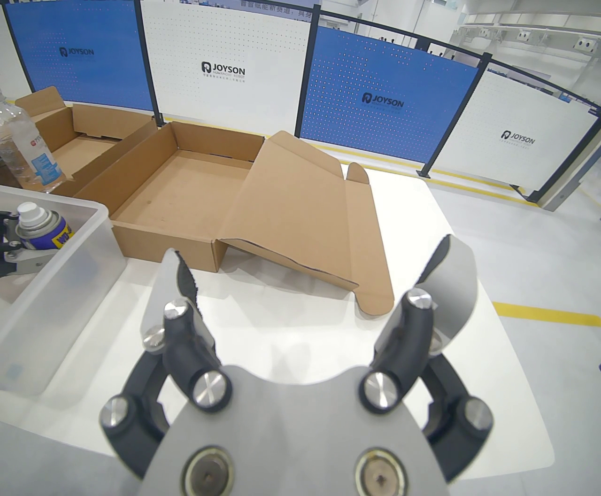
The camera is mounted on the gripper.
<question>In this picture, how far from the camera is pixel (522, 203)?
Options: 2.37 meters | 1.09 meters | 0.50 meters | 0.23 meters</question>
<answer>2.37 meters</answer>
<question>Does the camera see pixel (486, 468) from a shorter distance than pixel (318, 112)?
Options: Yes | No</question>
<answer>Yes</answer>
<question>What's the depth to pixel (89, 198)?
Options: 0.14 meters | 0.07 meters | 0.31 meters</question>
<answer>0.31 meters</answer>
<question>Is pixel (248, 124) nearer than 1 meter to the camera or not?
Options: No | Yes</question>
<answer>No</answer>
<question>Distance of pixel (412, 18) from the lens?
Options: 2.04 meters | 3.12 meters | 7.35 meters | 4.79 meters</question>
<answer>2.04 meters</answer>
<question>Please tell me the depth of pixel (370, 14) as seen from the camera.
Options: 0.93 meters | 1.95 meters</question>
<answer>1.95 meters</answer>
